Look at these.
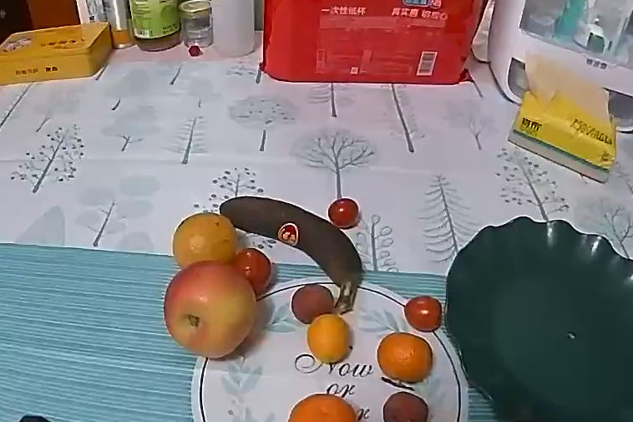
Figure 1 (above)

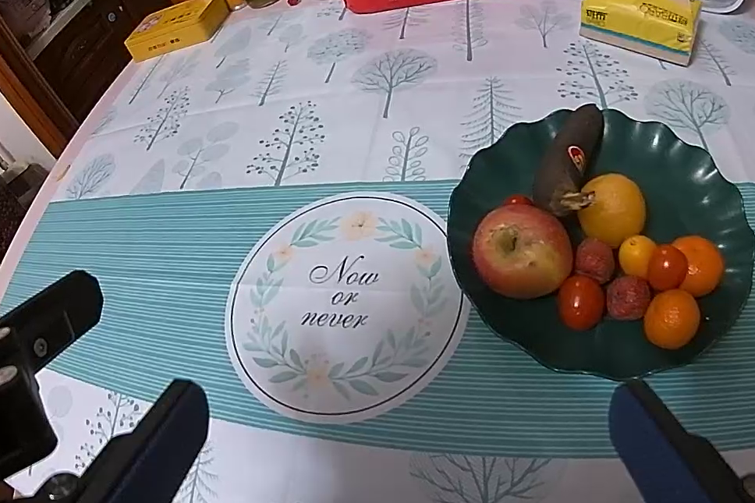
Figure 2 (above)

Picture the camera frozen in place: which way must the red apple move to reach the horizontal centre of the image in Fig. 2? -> left
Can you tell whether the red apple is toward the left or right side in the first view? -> left
